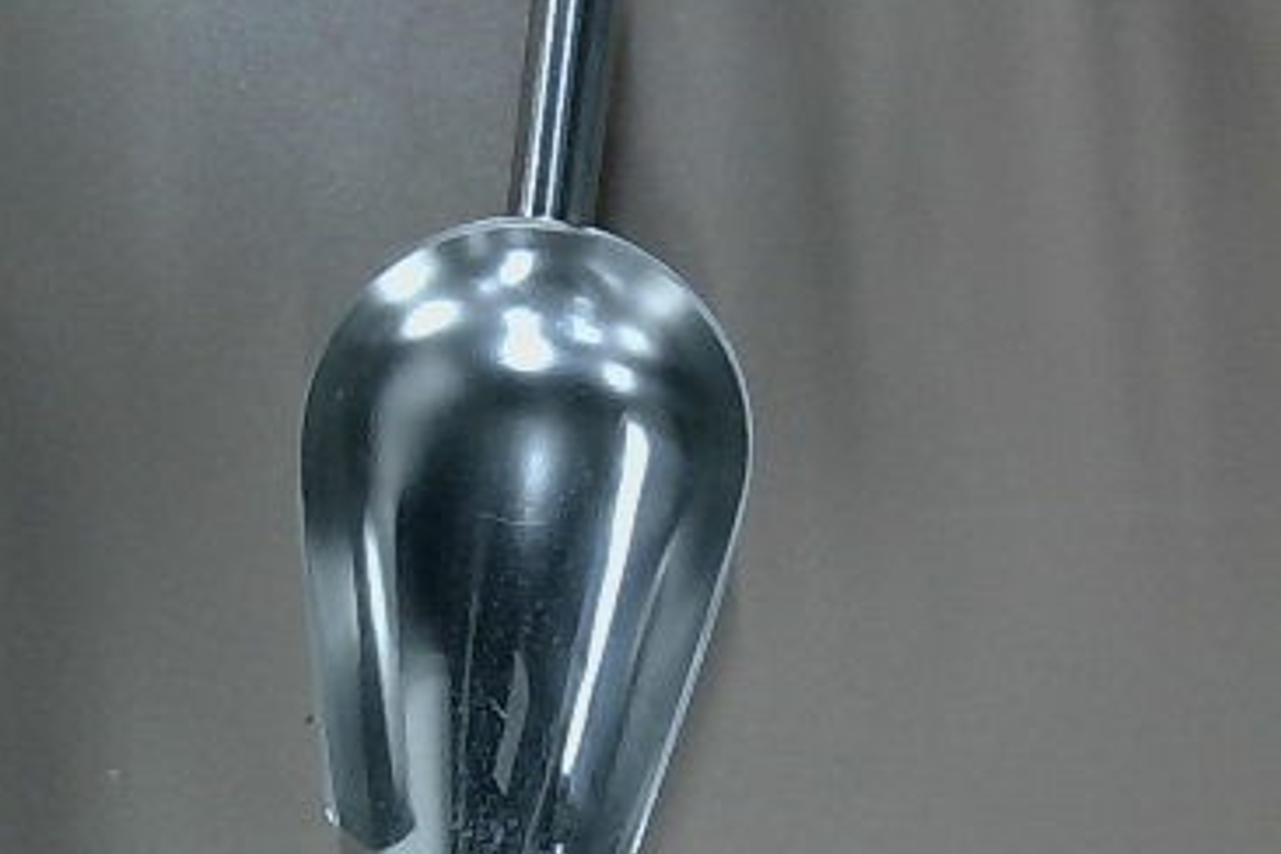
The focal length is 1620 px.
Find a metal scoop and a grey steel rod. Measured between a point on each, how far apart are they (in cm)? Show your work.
Metal scoop: pixel (530, 421), depth ≈ 34.4 cm
Grey steel rod: pixel (547, 183), depth ≈ 34.2 cm
Gap across the image ≈ 5.0 cm
Depth gap = 34.4 - 34.2 = 0.2 cm
Total distance = sqrt(gap across the image^2 + depth gap^2) = sqrt(5.0^2 + 0.2^2) = 5.0 cm
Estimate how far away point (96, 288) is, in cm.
37.4
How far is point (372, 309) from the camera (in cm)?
33.9
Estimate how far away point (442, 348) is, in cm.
34.0
